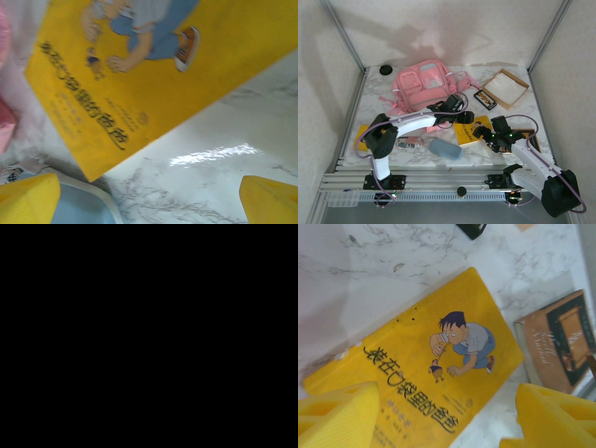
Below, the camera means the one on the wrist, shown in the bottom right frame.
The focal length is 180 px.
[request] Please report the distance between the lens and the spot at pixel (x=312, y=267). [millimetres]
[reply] about 153 mm
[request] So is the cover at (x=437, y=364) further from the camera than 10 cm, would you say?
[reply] yes
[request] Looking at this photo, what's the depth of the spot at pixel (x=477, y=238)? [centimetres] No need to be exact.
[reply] about 25 cm
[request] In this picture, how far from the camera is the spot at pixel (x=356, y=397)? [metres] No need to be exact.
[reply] about 0.07 m
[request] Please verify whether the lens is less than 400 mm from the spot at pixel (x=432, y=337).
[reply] yes
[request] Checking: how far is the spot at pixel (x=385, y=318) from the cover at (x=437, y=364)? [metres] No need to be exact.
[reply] about 0.07 m
